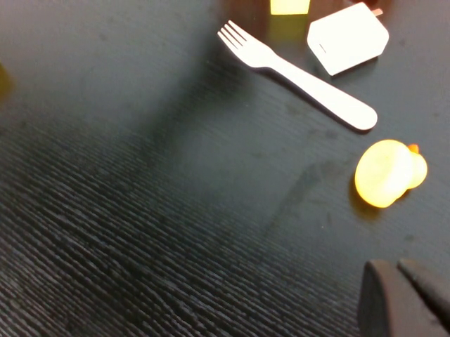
Looking through the camera, the fork is about 15.3 inches away.
To fit around the yellow rubber duck, the fingers should spread 2.2 inches.
From where the picture was taken, the yellow rubber duck is about 11.8 inches away.
